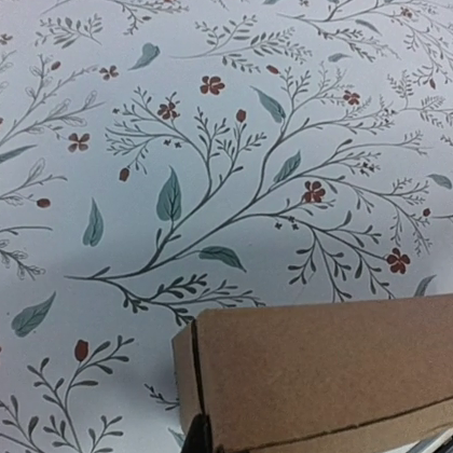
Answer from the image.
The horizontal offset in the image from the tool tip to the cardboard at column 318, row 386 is 2.5 cm right.
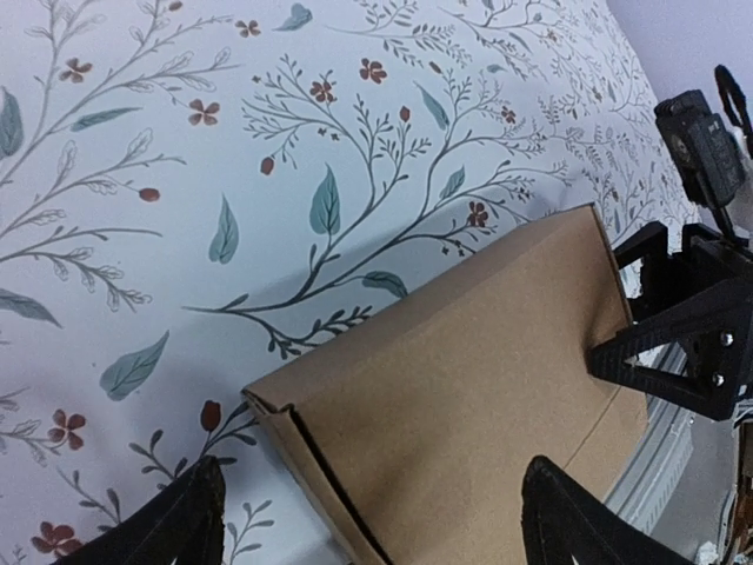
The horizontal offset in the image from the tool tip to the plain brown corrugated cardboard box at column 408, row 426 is 1.0 cm right.
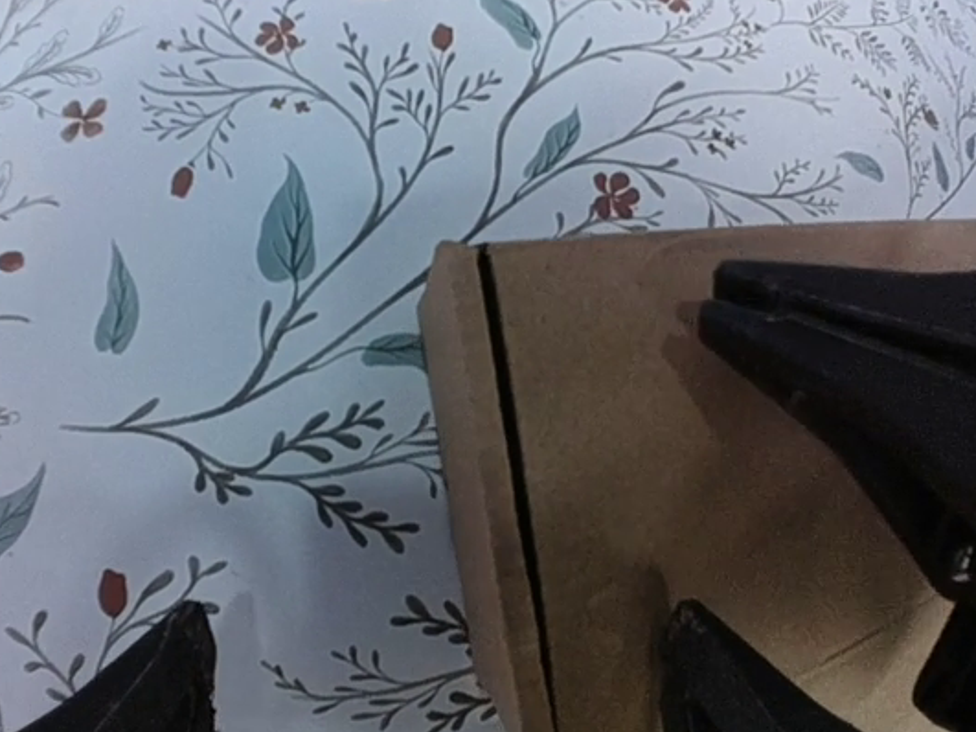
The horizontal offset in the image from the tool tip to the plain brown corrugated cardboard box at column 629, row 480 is 3.1 cm right.
